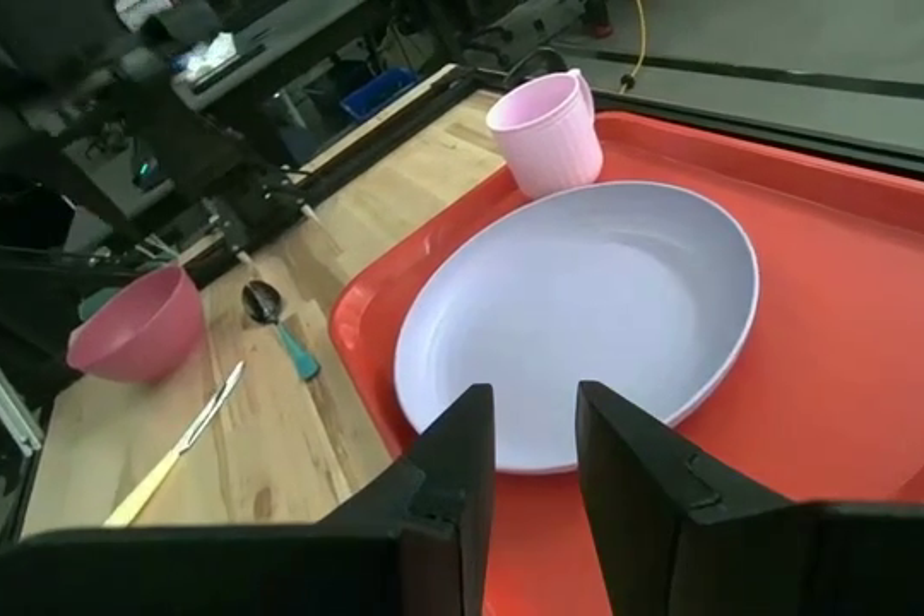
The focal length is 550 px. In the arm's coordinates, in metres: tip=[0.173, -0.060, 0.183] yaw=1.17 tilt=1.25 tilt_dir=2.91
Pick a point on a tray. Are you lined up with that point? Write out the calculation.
Tray: pixel (880, 325)
Where the gripper would land if lowered straight down: below the picture
Gap right in the picture: about 0.133 m
Gap up in the picture: about 0.152 m
Picture right, in the arm's axes = (cos(yaw), sin(yaw)) = (cos(1.17), sin(1.17)) = (0.390, 0.921)
Picture up, in the arm's axes = (-sin(yaw), cos(yaw)) = (-0.921, 0.390)
Move = gap right * picture right + gap up * picture up = 0.133 * (0.390, 0.921) + 0.152 * (-0.921, 0.390) = (-0.088, 0.182) m
New position = tip + move = (0.173, -0.060) + (-0.088, 0.182) = (0.085, 0.122) m
Distance to move = sqrt((-0.088)^2 + 0.182^2) = 0.202 m
Lined up (within 0.02 m)? 0.202 >= 0.02, so no
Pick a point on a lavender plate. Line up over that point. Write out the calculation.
Lavender plate: pixel (580, 317)
Where the gripper would land if lowered straight down: below the picture
Gap right in the picture: about -0.027 m
Gap up in the picture: about 0.227 m
Picture right, in the arm's axes = (cos(yaw), sin(yaw)) = (cos(1.17), sin(1.17)) = (0.390, 0.921)
Picture up, in the arm's axes = (-sin(yaw), cos(yaw)) = (-0.921, 0.390)
Move = gap right * picture right + gap up * picture up = -0.027 * (0.390, 0.921) + 0.227 * (-0.921, 0.390) = (-0.220, 0.064) m
New position = tip + move = (0.173, -0.060) + (-0.220, 0.064) = (-0.047, 0.004) m
Distance to move = sqrt((-0.220)^2 + 0.064^2) = 0.229 m
Lined up before the move (within 0.02 m)? 0.229 >= 0.02, so no
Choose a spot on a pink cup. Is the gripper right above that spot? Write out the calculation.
Pink cup: pixel (544, 132)
Where the gripper would land if lowered straight down: below the picture
Gap right in the picture: about -0.009 m
Gap up in the picture: about 0.367 m
Picture right, in the arm's axes = (cos(yaw), sin(yaw)) = (cos(1.17), sin(1.17)) = (0.390, 0.921)
Picture up, in the arm's axes = (-sin(yaw), cos(yaw)) = (-0.921, 0.390)
Move = gap right * picture right + gap up * picture up = -0.009 * (0.390, 0.921) + 0.367 * (-0.921, 0.390) = (-0.342, 0.135) m
New position = tip + move = (0.173, -0.060) + (-0.342, 0.135) = (-0.169, 0.075) m
Distance to move = sqrt((-0.342)^2 + 0.135^2) = 0.368 m
Lined up (within 0.02 m)? 0.368 >= 0.02, so no
